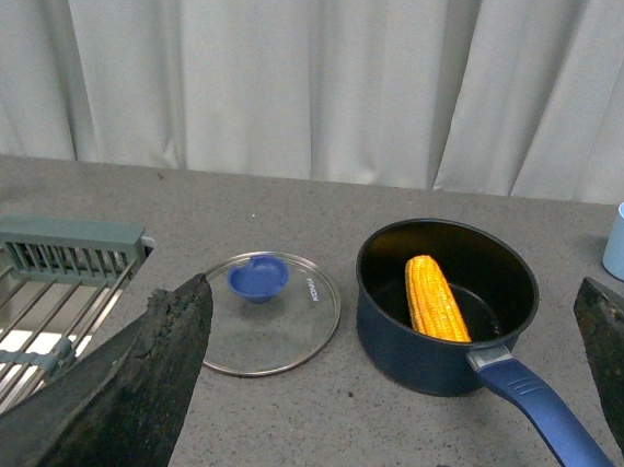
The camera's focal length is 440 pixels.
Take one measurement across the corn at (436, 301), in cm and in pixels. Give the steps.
True size ≈ 4.5 cm
Endpoints: (410, 312), (452, 295)
Size in pixels = √((452 − 410)² + (312 − 295)²) = 45 px
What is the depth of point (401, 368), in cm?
39.4
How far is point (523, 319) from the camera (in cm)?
39.5
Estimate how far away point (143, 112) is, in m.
0.67
